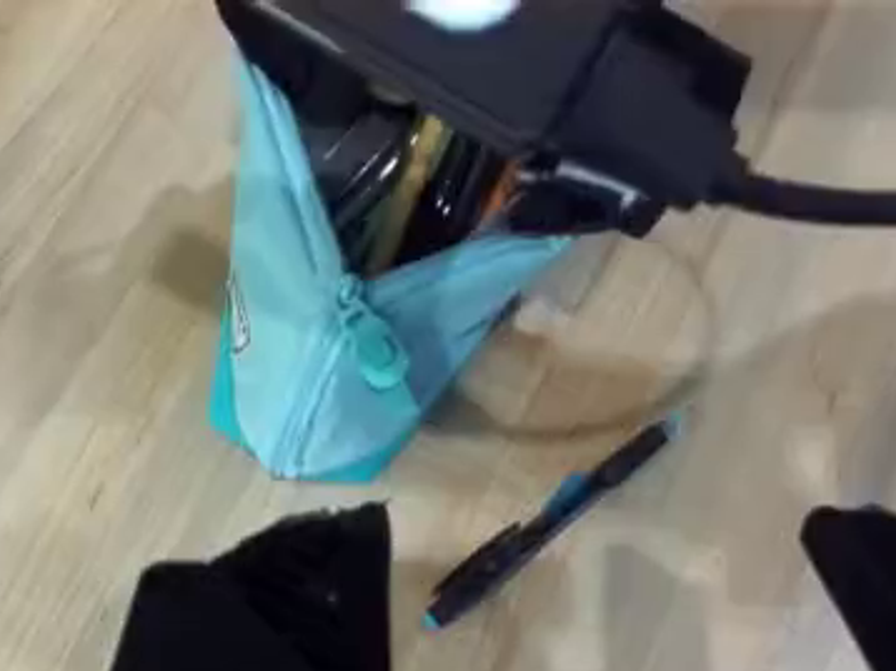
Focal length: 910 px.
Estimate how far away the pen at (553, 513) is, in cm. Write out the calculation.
Physical span: about 13.5 cm
Edges: (423, 624), (661, 421)
Apparent span = sqrt((661 - 423)^2 + (624 - 421)^2) = 313 px
Depth = focal length * physical span / apparent span = 910 * 13.5 / 313 = 39.2 cm
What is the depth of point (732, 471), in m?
0.398
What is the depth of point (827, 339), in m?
0.412
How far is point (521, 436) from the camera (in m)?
0.399
